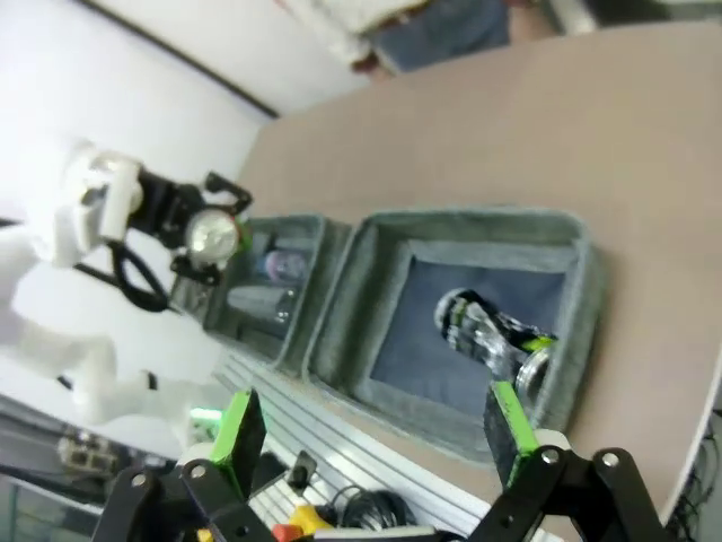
Q: Depth to the basket at (334,304), please.
A: 264.5 cm
B: 150.1 cm
C: 85.2 cm
D: 48.4 cm
A: D
Q: Need the farther of point (254,105) and the black can at (492,332) from the camera.
A: the black can at (492,332)
B: point (254,105)
A: B
Q: How distant is the basket at (334,304) from the black can at (492,332)?
A: 14.0 cm
B: 19.7 cm
A: B
Q: What distance separates point (42,492) from the camera?
A: 63.8 cm
B: 116.4 cm
C: 34.9 cm
D: 212.4 cm
A: A
Q: Camera-to-point (208,24) range?
A: 500.1 cm
B: 943.2 cm
C: 265.1 cm
D: 140.6 cm
A: D
